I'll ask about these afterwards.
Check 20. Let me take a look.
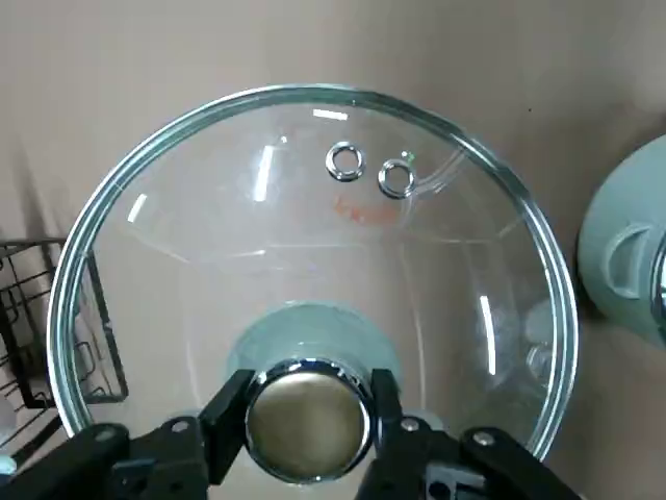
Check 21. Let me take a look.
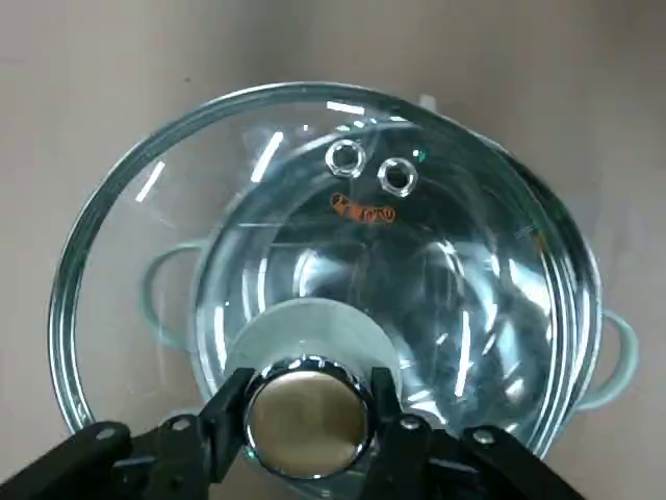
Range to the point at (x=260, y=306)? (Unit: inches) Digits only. 10
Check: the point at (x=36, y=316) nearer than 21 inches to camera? Yes
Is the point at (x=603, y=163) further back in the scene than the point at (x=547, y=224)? Yes
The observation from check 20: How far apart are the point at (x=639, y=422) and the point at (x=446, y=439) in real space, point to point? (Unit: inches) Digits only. 25
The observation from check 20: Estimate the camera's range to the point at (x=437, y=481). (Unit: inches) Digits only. 4
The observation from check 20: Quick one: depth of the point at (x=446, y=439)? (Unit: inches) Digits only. 4
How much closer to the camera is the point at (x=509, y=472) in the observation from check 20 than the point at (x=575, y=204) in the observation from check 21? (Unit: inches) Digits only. 10
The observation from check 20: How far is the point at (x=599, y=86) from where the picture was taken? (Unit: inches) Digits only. 17
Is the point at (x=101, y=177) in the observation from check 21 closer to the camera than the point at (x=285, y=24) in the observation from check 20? Yes
